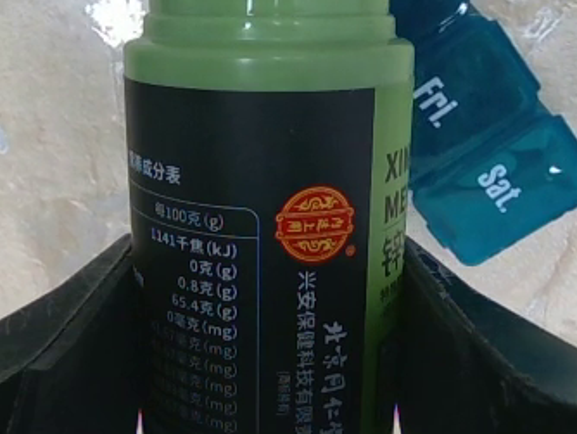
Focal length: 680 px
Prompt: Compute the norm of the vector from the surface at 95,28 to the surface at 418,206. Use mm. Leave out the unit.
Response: 92

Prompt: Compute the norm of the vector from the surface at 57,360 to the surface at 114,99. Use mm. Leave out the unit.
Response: 110

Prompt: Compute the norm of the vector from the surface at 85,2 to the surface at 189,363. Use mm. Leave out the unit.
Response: 100

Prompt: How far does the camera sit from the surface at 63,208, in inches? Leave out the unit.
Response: 7.7

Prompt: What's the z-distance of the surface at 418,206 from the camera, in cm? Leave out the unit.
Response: 16.7

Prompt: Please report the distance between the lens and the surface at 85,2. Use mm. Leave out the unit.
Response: 164

